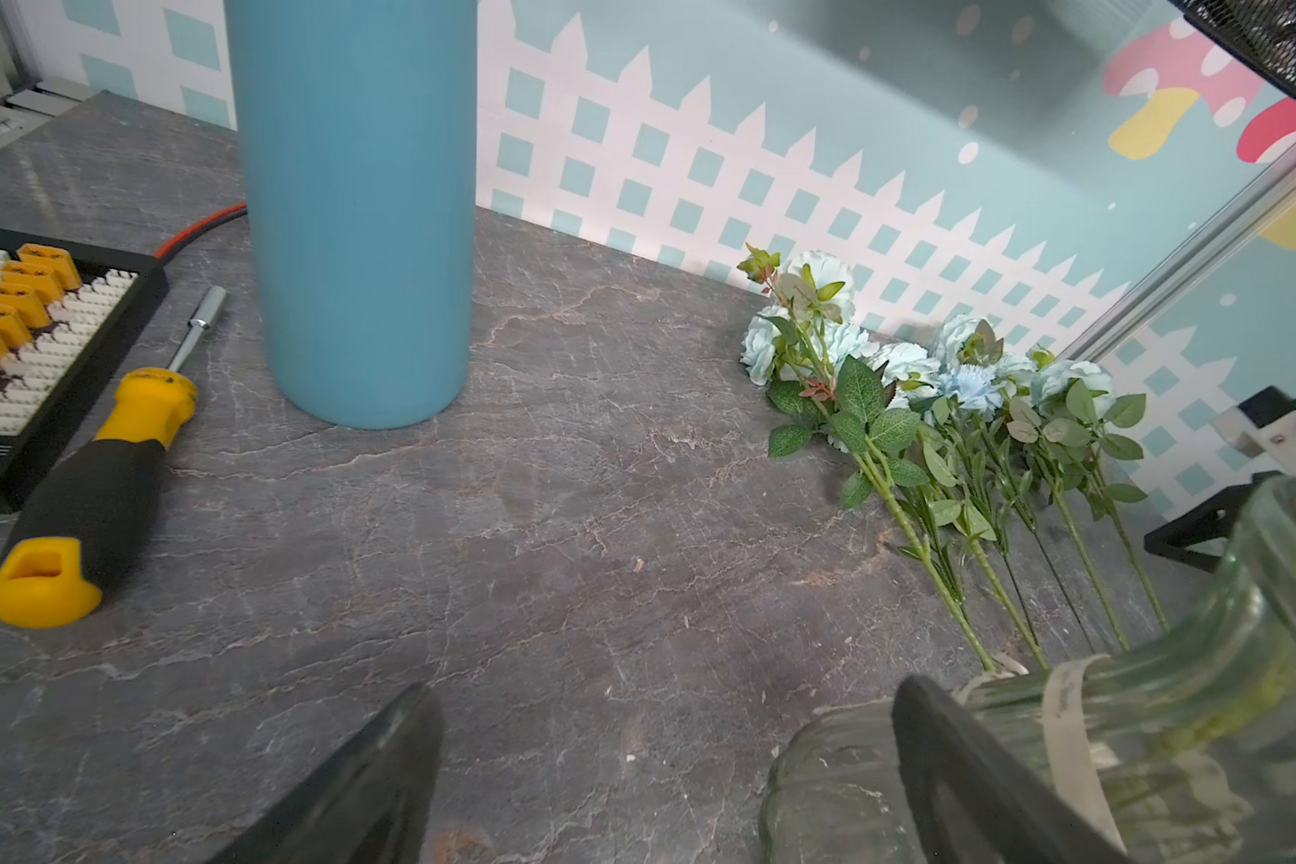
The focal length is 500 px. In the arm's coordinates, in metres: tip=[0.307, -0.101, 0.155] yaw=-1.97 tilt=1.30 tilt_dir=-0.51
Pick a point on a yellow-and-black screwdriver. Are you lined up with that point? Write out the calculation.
Yellow-and-black screwdriver: at (80, 533)
Where the gripper would land if it went straight down: (527, 847)
Offset right in the image ≈ -0.175 m
Offset up in the image ≈ 0.068 m
Image right, in the arm's axes = (cos(yaw), sin(yaw)) = (cos(-1.97), sin(-1.97)) = (-0.389, -0.921)
Image up, in the arm's axes = (-sin(yaw), cos(yaw)) = (0.921, -0.389)
Move = offset right × image right + offset up × image up = -0.175 × (-0.389, -0.921) + 0.068 × (0.921, -0.389) = (0.131, 0.135) m
Goal = tip + move = (0.307, -0.101) + (0.131, 0.135) = (0.438, 0.034) m
Distance to move = √(0.131² + 0.135²) = 0.188 m
Lined up (within 0.02 m)? 0.188 ≥ 0.02, so no
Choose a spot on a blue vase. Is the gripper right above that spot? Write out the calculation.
Blue vase: at (351, 75)
Where the gripper would land if it went straight down: (527, 847)
Offset right in the image ≈ -0.121 m
Offset up in the image ≈ 0.158 m
Image right, in the arm's axes = (cos(yaw), sin(yaw)) = (cos(-1.97), sin(-1.97)) = (-0.389, -0.921)
Image up, in the arm's axes = (-sin(yaw), cos(yaw)) = (0.921, -0.389)
Move = offset right × image right + offset up × image up = -0.121 × (-0.389, -0.921) + 0.158 × (0.921, -0.389) = (0.193, 0.050) m
Goal = tip + move = (0.307, -0.101) + (0.193, 0.050) = (0.500, -0.051) m
Distance to move = √(0.193² + 0.050²) = 0.199 m
Lined up (within 0.02 m)? 0.199 ≥ 0.02, so no
